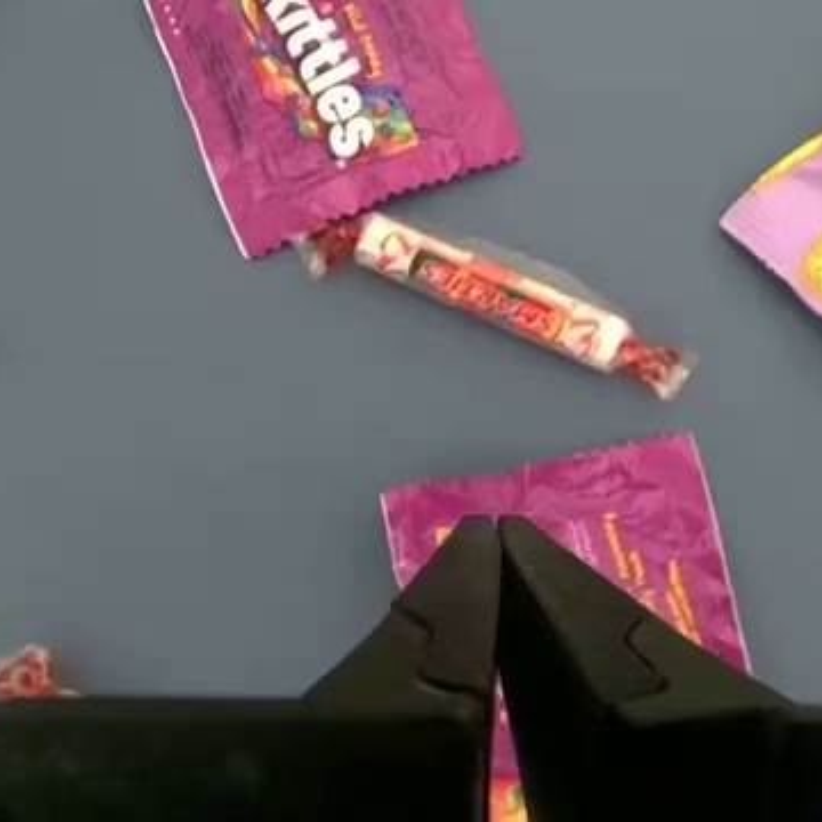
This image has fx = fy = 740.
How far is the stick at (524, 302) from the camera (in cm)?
17.1
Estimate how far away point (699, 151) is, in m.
0.178
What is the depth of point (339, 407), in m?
0.171
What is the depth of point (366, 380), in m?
0.171
